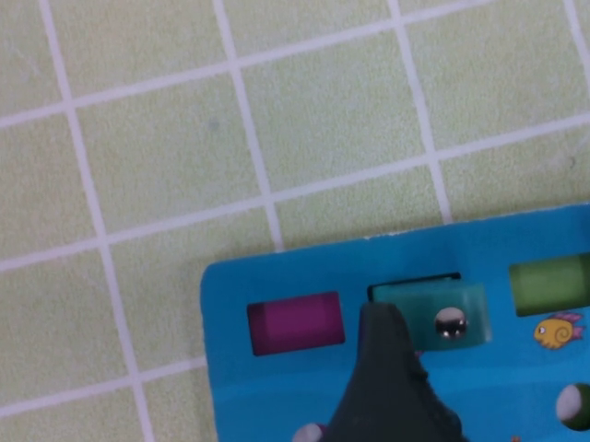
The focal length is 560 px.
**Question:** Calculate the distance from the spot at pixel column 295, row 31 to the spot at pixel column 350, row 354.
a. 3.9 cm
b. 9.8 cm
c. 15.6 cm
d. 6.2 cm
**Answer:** b

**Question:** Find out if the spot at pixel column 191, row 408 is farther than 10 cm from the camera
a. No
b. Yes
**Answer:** b

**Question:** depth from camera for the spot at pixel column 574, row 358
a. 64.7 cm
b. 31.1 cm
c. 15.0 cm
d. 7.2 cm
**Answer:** c

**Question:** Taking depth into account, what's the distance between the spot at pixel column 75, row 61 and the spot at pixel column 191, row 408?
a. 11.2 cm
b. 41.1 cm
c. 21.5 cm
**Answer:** a

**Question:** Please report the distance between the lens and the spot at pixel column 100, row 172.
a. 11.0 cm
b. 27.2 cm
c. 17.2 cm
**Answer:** c

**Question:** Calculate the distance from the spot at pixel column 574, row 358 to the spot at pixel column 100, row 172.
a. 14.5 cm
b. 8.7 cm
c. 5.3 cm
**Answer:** a

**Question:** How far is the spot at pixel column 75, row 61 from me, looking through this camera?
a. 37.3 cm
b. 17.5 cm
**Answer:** b

